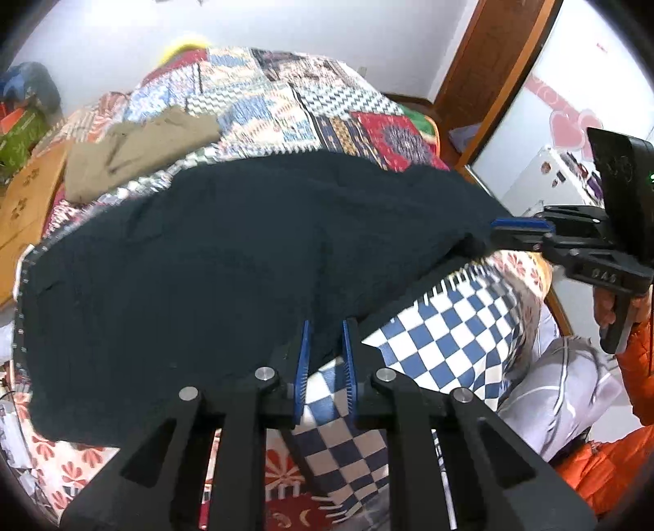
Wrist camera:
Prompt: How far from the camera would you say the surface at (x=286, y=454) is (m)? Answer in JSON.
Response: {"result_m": 0.111}

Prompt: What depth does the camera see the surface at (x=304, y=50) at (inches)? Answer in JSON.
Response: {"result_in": 48.0}

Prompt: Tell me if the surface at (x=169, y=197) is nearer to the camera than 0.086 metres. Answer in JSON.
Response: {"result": false}

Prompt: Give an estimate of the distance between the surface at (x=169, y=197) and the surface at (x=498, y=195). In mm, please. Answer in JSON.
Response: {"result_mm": 1561}

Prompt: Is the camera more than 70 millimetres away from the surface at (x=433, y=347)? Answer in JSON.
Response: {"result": true}

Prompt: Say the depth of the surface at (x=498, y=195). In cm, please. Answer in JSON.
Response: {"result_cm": 119.7}

